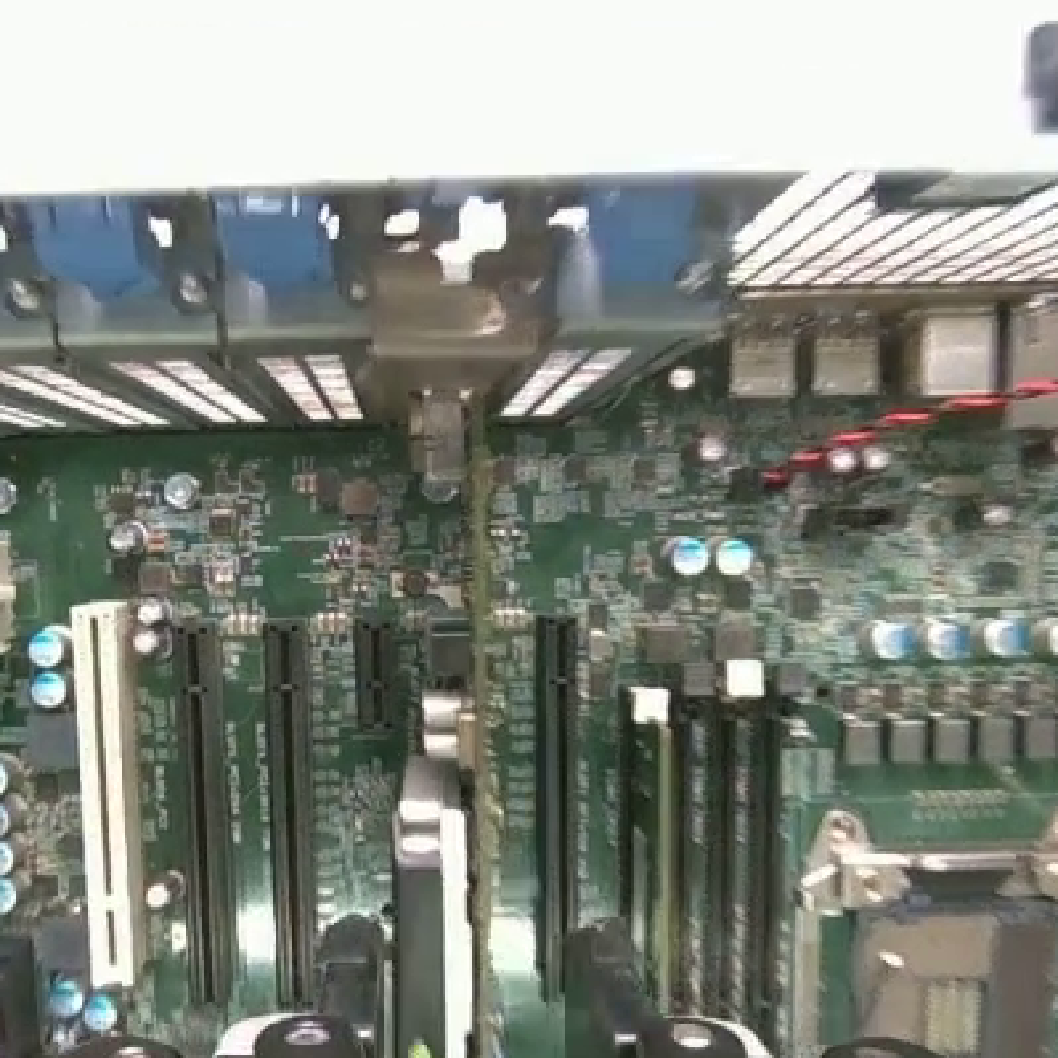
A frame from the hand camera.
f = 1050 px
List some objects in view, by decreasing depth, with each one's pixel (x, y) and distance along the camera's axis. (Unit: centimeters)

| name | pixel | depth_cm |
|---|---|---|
| black RAM slot | [210, 900] | 24.3 |
| black RAM slot | [719, 860] | 24.3 |
| black RAM slot | [764, 857] | 24.2 |
| blue capacitor | [99, 1011] | 24.1 |
| blue capacitor | [64, 998] | 24.0 |
| blue capacitor | [1000, 637] | 23.4 |
| blue capacitor | [942, 640] | 23.4 |
| black RAM slot | [287, 648] | 23.4 |
| blue capacitor | [889, 640] | 23.4 |
| blue capacitor | [49, 690] | 23.2 |
| blue capacitor | [49, 650] | 23.2 |
| black RAM slot | [555, 637] | 23.1 |
| black RAM slot | [372, 640] | 23.1 |
| white expansion slot | [102, 632] | 22.7 |

